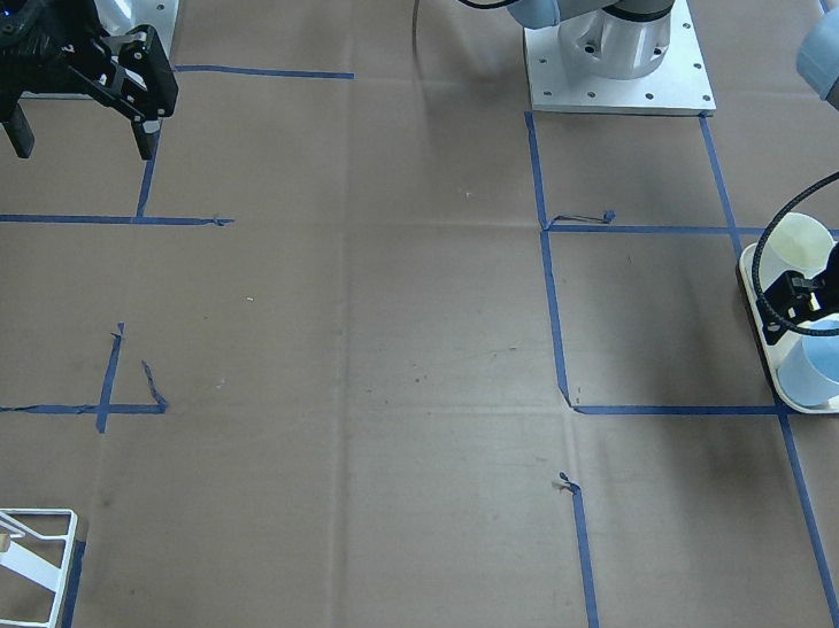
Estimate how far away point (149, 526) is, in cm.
78.4
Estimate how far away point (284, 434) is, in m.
0.83
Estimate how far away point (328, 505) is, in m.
0.80
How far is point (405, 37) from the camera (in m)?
1.13
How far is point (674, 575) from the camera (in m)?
0.78
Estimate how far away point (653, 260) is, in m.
0.97
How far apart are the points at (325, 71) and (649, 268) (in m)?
0.50
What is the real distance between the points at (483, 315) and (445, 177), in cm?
20.1
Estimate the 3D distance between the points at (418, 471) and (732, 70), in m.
0.74
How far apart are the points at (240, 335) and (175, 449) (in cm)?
14.2
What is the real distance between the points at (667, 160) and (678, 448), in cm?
39.4
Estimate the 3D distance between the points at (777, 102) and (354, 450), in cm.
75.9
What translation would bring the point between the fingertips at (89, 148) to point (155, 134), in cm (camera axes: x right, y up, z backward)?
5.7, 0.7, 2.0
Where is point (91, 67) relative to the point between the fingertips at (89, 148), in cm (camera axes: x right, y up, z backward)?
3.0, 4.2, 7.2
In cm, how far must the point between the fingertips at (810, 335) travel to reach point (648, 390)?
17.2
